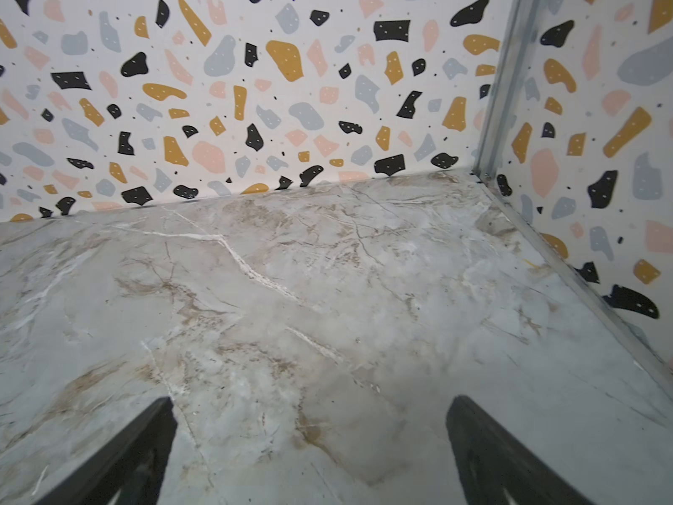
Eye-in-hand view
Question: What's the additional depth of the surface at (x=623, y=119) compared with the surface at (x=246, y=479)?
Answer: About 11.5cm

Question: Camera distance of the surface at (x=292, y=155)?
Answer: About 51.3cm

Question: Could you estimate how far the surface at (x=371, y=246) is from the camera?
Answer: About 37.9cm

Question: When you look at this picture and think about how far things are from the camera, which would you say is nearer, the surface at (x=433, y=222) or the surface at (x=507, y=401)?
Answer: The surface at (x=507, y=401)

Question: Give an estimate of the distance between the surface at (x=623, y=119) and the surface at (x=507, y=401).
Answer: About 29.8cm

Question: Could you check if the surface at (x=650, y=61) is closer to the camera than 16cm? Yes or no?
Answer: No

